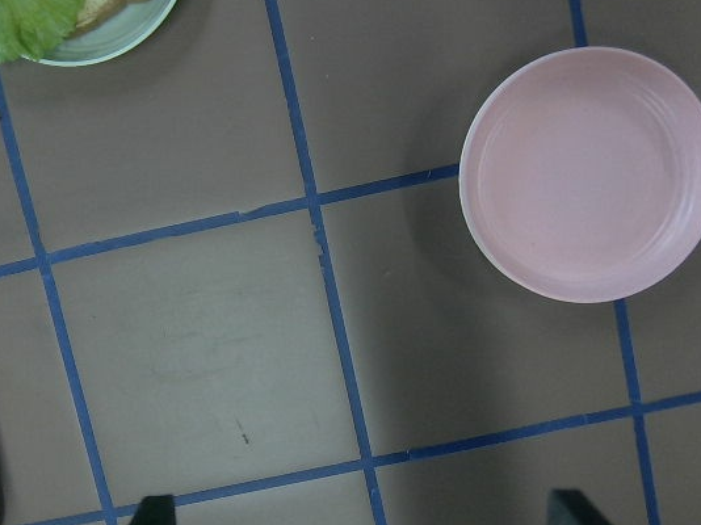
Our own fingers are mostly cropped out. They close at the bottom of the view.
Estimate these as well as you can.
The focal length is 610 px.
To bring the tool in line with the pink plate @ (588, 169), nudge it right.
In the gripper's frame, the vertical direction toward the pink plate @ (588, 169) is up.
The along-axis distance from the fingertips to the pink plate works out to 0.36 m.
